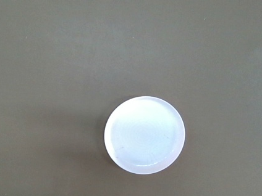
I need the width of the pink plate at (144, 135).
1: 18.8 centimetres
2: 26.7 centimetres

1

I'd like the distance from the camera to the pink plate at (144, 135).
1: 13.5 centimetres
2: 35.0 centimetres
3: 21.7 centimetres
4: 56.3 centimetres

4

